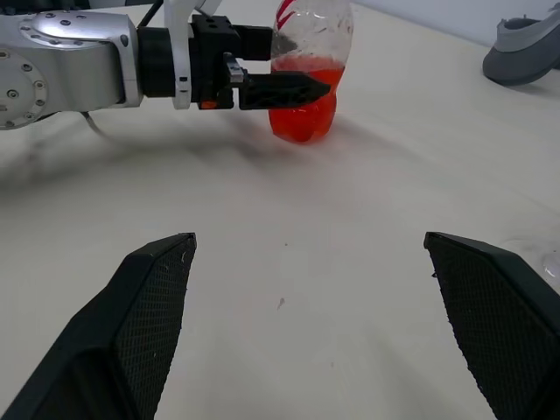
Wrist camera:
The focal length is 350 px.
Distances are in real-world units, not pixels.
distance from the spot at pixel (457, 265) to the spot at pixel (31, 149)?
32.6 cm
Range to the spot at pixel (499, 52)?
43.4 cm
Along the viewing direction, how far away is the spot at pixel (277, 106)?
27.1 cm
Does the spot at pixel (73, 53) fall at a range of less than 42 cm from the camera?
yes
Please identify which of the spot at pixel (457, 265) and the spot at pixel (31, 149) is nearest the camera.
the spot at pixel (457, 265)
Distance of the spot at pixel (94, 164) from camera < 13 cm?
no
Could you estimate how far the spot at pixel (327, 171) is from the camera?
28.3 cm
